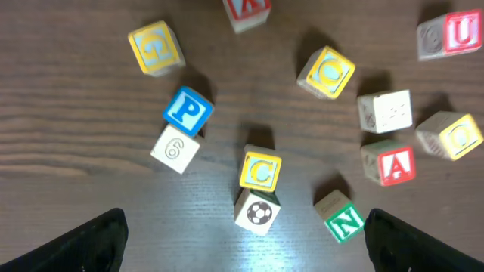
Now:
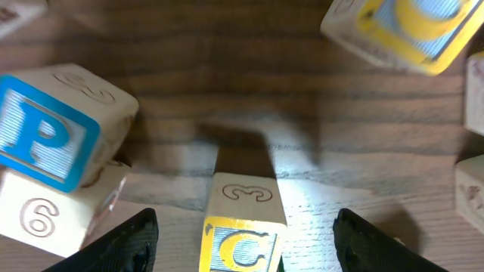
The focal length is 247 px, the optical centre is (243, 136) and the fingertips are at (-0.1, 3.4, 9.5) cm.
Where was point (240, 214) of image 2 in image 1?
[261, 153]
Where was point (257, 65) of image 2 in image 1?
[270, 94]
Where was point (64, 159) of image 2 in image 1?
[194, 121]
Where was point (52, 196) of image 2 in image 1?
[183, 138]
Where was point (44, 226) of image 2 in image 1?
[175, 152]
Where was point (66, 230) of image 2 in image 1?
[184, 155]
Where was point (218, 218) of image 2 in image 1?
[252, 153]
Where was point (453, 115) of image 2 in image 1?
[355, 123]
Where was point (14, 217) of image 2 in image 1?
[163, 147]
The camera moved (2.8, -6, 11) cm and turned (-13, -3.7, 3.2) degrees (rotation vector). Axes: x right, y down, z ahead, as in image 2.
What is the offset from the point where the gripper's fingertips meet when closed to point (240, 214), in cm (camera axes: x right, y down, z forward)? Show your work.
Match in image 1: (261, 153)
Lens distortion: small
With the camera's turn undone = (261, 153) rotated by (13, 3.7, -3.2) degrees = (277, 95)
Disparity in y = 95 − 214 = -119 px
Pixels from centre = 95 − 136 = -41 px
Depth = (focal length × move down − pixels from centre × move ahead) ÷ disparity = (247 × (-6) − (-41) × 11) ÷ (-119) = (-1482 − (-451)) ÷ (-119) = -1031 ÷ (-119) = 8.7 cm
Right of the camera = (x − centre x) × depth ÷ focal length = (240 − 243) × 8.7 ÷ 247 = -0.1 cm
Down from the camera = (y − centre y) × depth ÷ focal length = (214 − 136) × 8.7 ÷ 247 = 2.7 cm
From the fingertips = (right, down, depth) − fingertips = (-0.1, 2.7, 8.7) − (-0.1, 3.4, 9.5) = (0.0, -0.7, -0.8) cm
Is that point where the fingertips would close? yes
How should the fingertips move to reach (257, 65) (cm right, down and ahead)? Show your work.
Match in image 1: (270, 94)
Lens distortion: small
With the camera's turn undone = (270, 94) rotated by (13, 3.7, -3.2) degrees = (285, 30)
Disparity in y = 30 − 65 = -35 px
Pixels from centre = 30 − 136 = -106 px
Depth = (focal length × move down − pixels from centre × move ahead) ÷ disparity = (247 × (-6) − (-106) × 11) ÷ (-35) = (-1482 − (-1166)) ÷ (-35) = -316 ÷ (-35) = 9.0 cm
Right of the camera = (x − centre x) × depth ÷ focal length = (257 − 243) × 9.0 ÷ 247 = 0.5 cm
Down from the camera = (y − centre y) × depth ÷ focal length = (65 − 136) × 9.0 ÷ 247 = -2.6 cm
From the fingertips = (right, down, depth) − fingertips = (0.5, -2.6, 9.0) − (-0.1, 3.4, 9.5) = (0.6, -6.0, -0.5) cm
Is that point where the fingertips would close? no
